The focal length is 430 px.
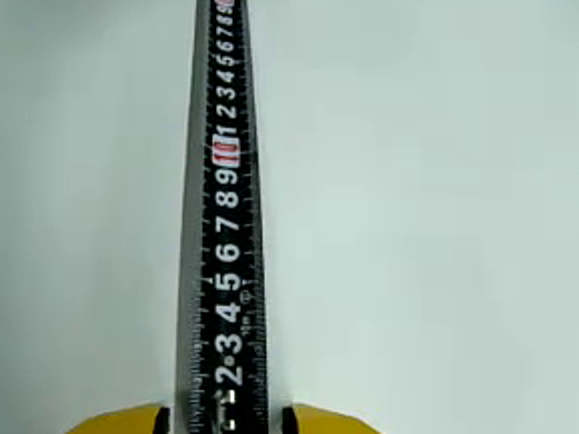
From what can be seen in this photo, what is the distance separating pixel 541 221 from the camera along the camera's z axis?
7.42 inches

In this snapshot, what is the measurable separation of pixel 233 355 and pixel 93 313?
0.051 m

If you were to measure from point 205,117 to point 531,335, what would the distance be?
0.169m

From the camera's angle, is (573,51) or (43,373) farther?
(573,51)

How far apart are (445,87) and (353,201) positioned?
3.76 inches

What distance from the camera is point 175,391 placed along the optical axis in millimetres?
127

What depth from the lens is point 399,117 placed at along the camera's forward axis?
0.194m

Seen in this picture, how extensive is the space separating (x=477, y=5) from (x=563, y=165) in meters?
0.133

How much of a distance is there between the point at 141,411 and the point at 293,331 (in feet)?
0.209

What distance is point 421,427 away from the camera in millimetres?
138

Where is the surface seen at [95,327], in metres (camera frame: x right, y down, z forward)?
(-0.065, 0.038, 0.130)

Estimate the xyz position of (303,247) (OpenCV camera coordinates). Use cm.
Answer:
(0.5, 1.1, 15.7)

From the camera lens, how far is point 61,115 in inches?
6.30

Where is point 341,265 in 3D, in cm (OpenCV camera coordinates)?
(2.0, 1.8, 15.7)

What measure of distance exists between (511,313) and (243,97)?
0.148 m

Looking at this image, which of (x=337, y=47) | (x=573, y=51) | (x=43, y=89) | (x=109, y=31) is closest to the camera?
(x=43, y=89)

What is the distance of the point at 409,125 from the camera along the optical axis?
0.634ft

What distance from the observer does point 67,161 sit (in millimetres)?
152

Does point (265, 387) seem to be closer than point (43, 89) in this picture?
Yes

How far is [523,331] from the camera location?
16.2 cm

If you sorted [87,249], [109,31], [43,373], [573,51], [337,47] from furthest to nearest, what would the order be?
[573,51]
[337,47]
[109,31]
[87,249]
[43,373]

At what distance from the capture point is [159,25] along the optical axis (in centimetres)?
19.2
